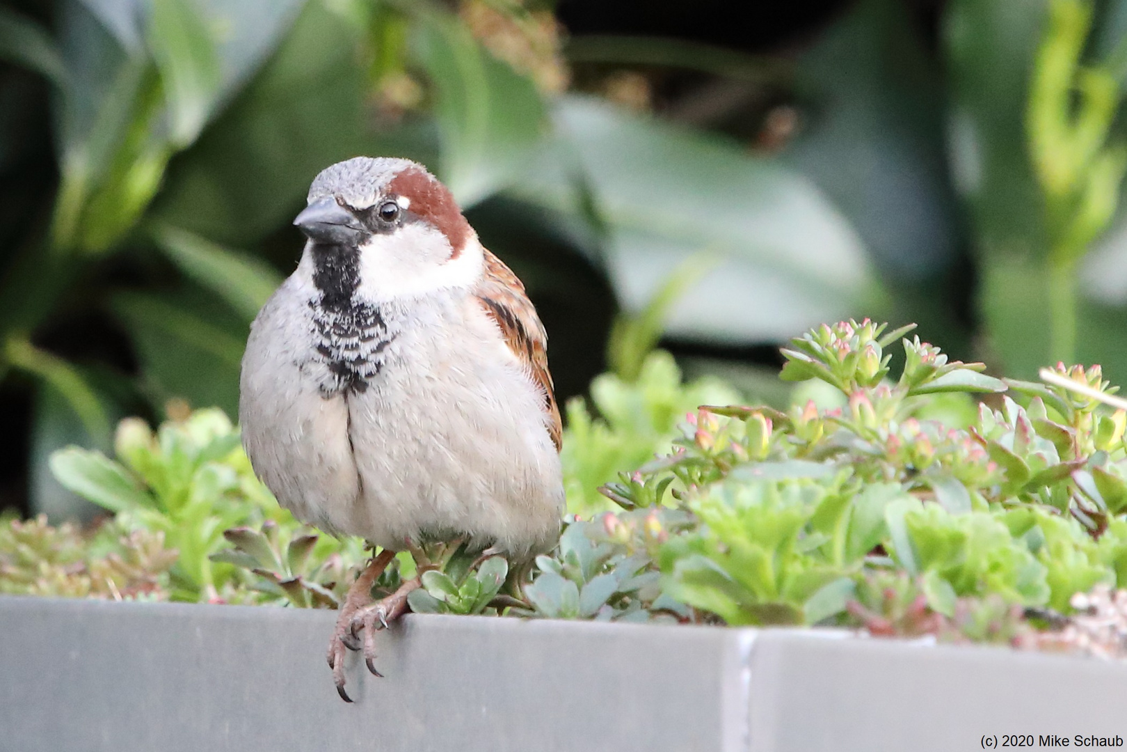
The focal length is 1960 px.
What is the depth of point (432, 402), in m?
0.31
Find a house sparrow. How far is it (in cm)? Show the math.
Position in the image: (401, 387)
Opposite edges: (365, 157), (374, 671)
Size in pixels = √((374 − 365)² + (671 − 157)²) = 514 px
Real size ≈ 8.5 cm
Depth = focal length × real size ÷ size in pixels = 1960 × 8.5 ÷ 514 = 32.4 cm
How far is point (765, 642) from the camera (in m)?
0.23
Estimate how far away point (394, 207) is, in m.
0.35
